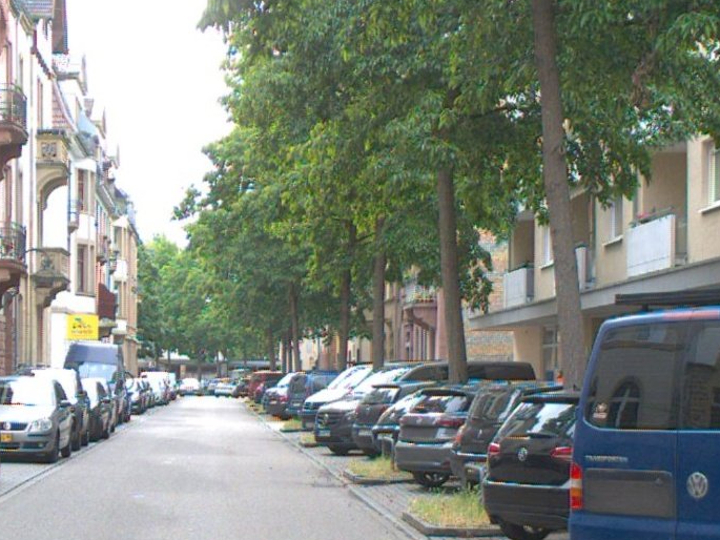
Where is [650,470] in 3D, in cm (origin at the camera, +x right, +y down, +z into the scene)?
(161, 107, 960)

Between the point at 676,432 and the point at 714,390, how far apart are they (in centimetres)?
82

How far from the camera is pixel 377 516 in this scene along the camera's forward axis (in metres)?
19.6

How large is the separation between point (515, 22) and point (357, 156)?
29.6 feet

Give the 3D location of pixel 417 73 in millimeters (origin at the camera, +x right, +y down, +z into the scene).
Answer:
(868, -2889, 26602)

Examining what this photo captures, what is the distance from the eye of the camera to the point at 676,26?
17245 millimetres

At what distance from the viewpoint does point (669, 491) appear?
9.50m

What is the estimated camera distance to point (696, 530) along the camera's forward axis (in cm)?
930

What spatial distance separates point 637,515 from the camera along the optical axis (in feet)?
31.6

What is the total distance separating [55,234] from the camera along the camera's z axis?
70.9 meters

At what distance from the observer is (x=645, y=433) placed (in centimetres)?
964

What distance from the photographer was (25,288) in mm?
55302

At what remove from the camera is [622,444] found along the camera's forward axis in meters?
9.75

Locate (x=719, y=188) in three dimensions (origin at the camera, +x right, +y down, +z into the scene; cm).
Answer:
(732, -157, 3568)
